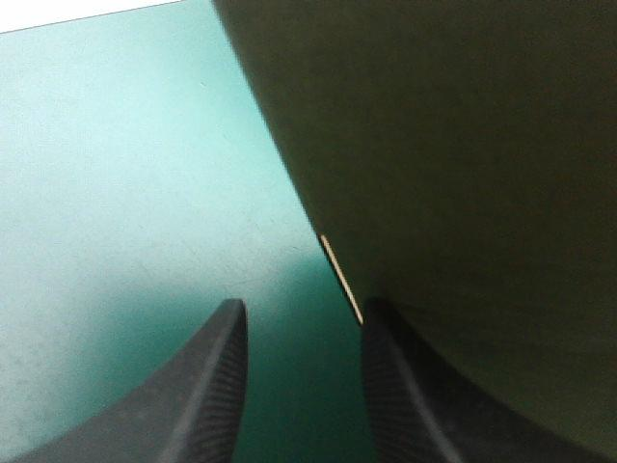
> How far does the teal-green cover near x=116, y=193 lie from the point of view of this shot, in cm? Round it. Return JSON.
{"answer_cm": 42}
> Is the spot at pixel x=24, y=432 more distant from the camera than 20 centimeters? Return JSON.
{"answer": true}
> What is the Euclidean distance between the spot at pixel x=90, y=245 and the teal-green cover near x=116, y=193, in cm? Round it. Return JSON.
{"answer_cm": 6}
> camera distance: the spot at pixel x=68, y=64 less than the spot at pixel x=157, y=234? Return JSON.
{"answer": false}
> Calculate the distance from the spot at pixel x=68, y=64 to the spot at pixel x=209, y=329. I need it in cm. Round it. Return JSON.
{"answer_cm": 49}
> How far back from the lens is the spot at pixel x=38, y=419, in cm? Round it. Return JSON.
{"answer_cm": 30}
